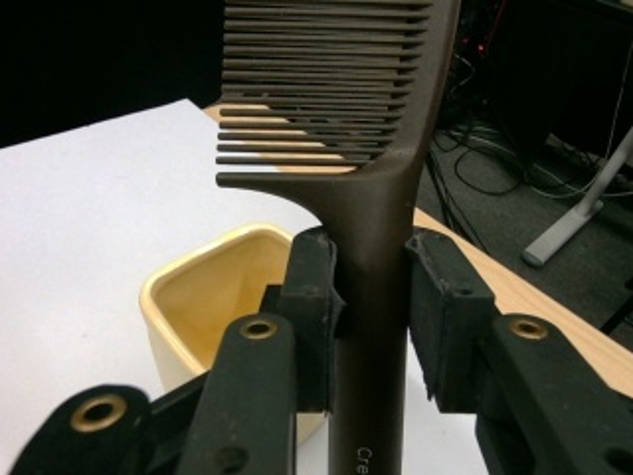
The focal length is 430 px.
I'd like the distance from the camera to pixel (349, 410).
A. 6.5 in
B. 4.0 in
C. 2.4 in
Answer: B.
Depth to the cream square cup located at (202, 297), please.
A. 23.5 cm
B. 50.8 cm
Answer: A.
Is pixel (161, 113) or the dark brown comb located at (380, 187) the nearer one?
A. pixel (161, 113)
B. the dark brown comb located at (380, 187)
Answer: B.
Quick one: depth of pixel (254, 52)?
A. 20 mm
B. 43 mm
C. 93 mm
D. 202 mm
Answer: C.
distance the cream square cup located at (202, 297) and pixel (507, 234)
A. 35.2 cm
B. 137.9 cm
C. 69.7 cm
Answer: B.
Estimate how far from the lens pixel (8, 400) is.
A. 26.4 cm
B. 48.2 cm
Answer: A.
